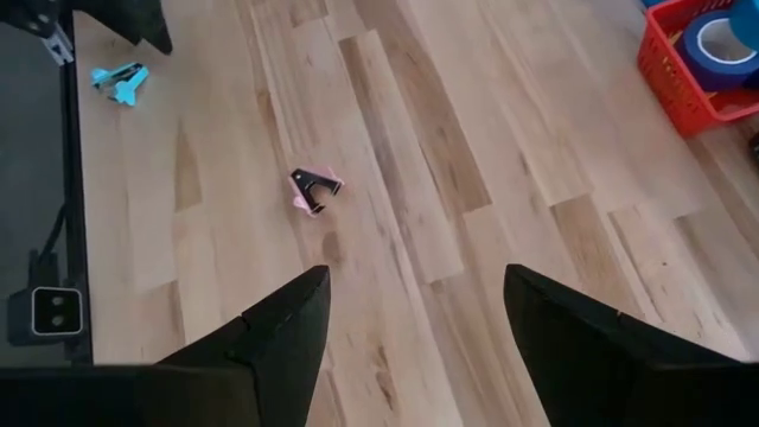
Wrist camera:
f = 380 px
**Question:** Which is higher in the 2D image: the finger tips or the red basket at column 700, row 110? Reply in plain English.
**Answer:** In the 2D image, the red basket at column 700, row 110 appears higher than the finger tips.

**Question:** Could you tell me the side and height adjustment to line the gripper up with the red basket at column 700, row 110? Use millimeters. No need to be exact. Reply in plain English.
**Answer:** Adjust 234 mm right and 27 mm up.

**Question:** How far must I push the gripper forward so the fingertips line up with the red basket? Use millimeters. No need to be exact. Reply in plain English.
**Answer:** It's 210 mm.

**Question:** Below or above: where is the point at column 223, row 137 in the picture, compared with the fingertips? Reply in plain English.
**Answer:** In the picture, the point at column 223, row 137 is above the fingertips.

